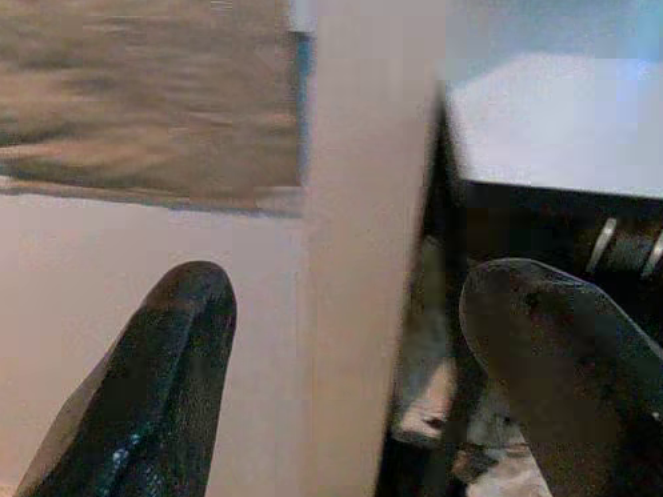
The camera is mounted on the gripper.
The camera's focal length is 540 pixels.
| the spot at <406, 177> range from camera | 17.0 in. |
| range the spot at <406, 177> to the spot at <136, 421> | 15.3 in. |
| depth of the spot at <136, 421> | 2.4 in. |
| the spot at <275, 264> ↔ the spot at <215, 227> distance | 2.6 in. |
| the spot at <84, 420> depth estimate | 2.4 in. |
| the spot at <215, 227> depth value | 19.4 in. |
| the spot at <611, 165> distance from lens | 12.8 in. |
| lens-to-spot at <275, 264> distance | 20.2 in. |
